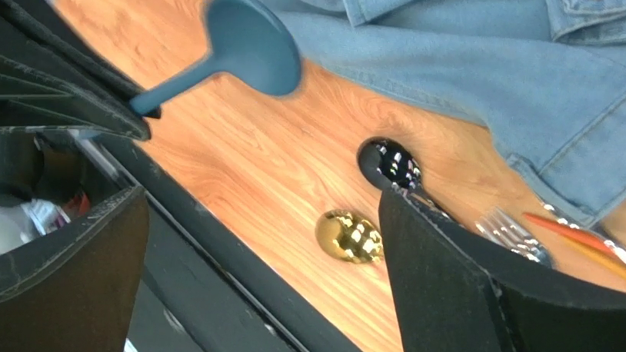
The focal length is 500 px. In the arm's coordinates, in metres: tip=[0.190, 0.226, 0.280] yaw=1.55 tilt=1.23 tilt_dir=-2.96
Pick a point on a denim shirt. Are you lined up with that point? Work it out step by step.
Denim shirt: at (517, 17)
Spot straight below the gripper: (441, 254)
Gap right in the picture ≈ 0.075 m
Gap up in the picture ≈ 0.170 m
Picture right, in the arm's axes = (cos(yaw), sin(yaw)) = (cos(1.55), sin(1.55)) = (0.021, 1.000)
Picture up, in the arm's axes = (-sin(yaw), cos(yaw)) = (-1.000, 0.021)
Move = gap right × picture right + gap up × picture up = 0.075 × (0.021, 1.000) + 0.170 × (-1.000, 0.021) = (-0.168, 0.079) m
Goal = tip + move = (0.190, 0.226) + (-0.168, 0.079) = (0.022, 0.305) m
Length of the move = √((-0.168)² + 0.079²) = 0.186 m
Lined up (within 0.02 m)? 0.186 ≥ 0.02, so no
